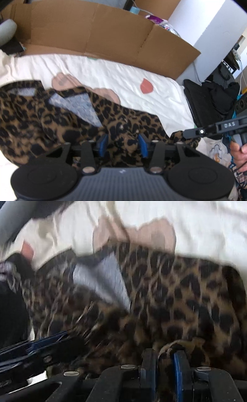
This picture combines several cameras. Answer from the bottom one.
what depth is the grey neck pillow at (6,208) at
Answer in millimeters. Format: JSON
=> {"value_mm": 635}
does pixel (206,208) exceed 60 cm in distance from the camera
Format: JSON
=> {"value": false}
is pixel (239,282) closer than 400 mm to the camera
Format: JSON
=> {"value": true}
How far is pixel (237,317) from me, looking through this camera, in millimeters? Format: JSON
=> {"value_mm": 190}
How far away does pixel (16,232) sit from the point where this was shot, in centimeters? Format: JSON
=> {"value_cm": 66.1}
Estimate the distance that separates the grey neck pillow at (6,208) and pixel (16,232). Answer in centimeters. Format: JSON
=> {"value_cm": 7.3}
